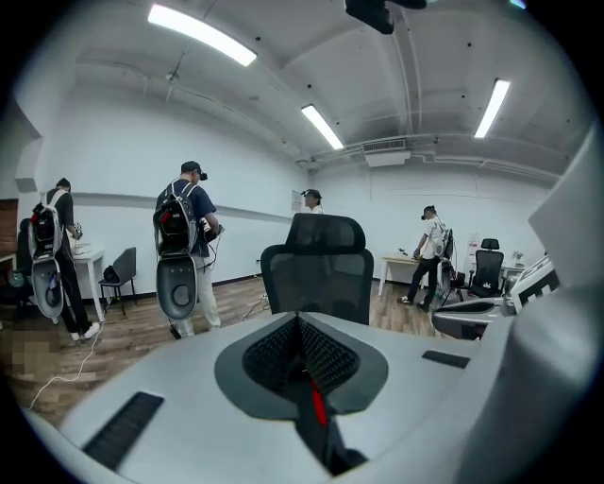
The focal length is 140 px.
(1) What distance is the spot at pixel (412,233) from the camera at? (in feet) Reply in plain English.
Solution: The spot at pixel (412,233) sits about 9.2 ft away.
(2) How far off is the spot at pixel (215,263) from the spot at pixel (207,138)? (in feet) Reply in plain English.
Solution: roughly 7.3 ft
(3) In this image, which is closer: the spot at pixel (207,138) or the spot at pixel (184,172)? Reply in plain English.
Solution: I'd say the spot at pixel (184,172).
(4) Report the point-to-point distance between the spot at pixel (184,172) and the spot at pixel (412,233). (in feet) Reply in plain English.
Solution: Just about 13.5 ft.
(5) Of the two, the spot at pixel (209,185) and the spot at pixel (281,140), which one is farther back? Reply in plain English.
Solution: The spot at pixel (281,140) is further.
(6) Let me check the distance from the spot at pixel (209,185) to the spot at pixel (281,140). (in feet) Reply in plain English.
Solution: About 5.7 ft, straight-line.
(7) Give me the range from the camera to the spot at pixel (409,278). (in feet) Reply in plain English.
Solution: 9.1 ft.
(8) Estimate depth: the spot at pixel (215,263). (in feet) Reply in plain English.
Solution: Roughly 7.9 ft from the viewpoint.
